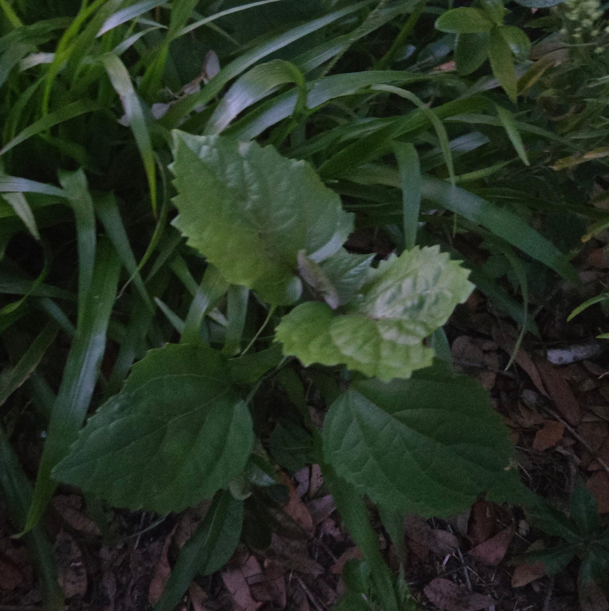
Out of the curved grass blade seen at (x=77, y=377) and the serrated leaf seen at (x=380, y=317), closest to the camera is the serrated leaf.
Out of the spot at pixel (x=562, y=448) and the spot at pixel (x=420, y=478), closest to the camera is the spot at pixel (x=420, y=478).
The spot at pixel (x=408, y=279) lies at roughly 0.377 m from the camera.
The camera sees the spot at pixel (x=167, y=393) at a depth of 0.421 m.
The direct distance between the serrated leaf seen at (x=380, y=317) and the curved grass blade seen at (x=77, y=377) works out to 0.200 m.
